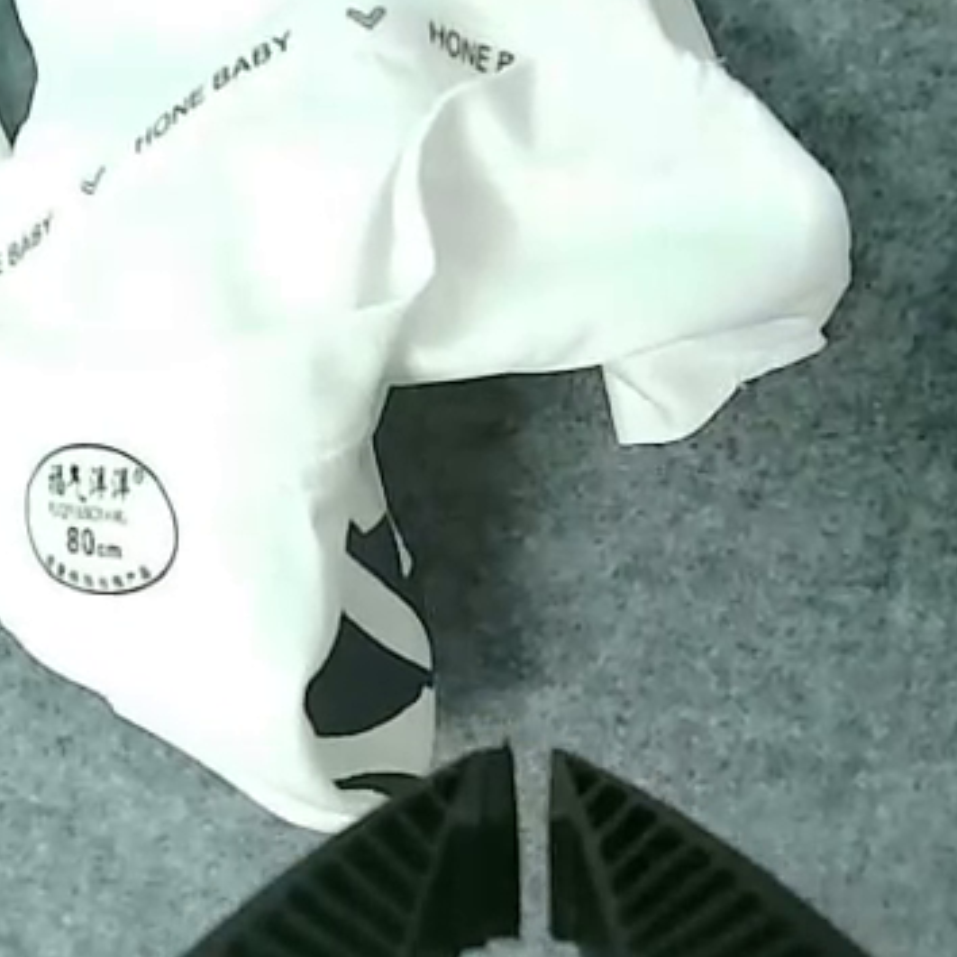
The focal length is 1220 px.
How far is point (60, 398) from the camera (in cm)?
17.7
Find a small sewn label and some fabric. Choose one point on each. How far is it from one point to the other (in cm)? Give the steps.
Small sewn label: at (98, 517), depth ~ 17.3 cm
Fabric: at (323, 168), depth ~ 16.8 cm
Offset across the image ~ 5.8 cm
Depth offset = 17.3 - 16.8 = 0.5 cm
Total distance = sqrt(offset across the image**2 + depth offset**2) = sqrt(5.8**2 + 0.5**2) = 5.8 cm
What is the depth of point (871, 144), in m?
0.220
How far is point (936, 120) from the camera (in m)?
0.217
